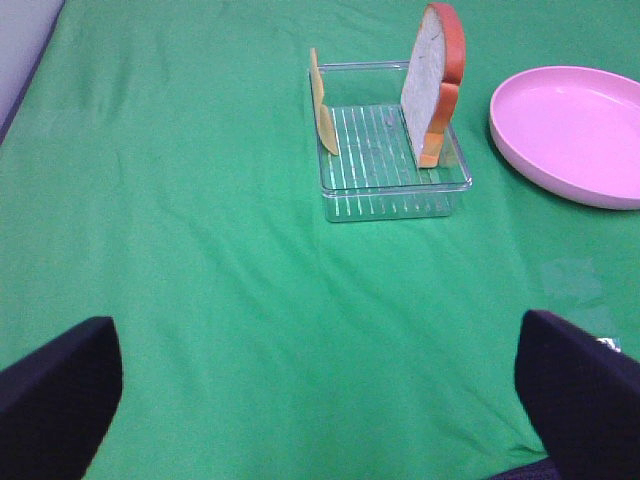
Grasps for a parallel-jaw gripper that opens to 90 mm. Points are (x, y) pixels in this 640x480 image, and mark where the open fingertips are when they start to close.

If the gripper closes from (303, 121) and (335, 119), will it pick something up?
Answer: Yes

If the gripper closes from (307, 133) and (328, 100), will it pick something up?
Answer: No

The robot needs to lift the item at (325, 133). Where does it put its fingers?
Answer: [[302, 110], [333, 108]]

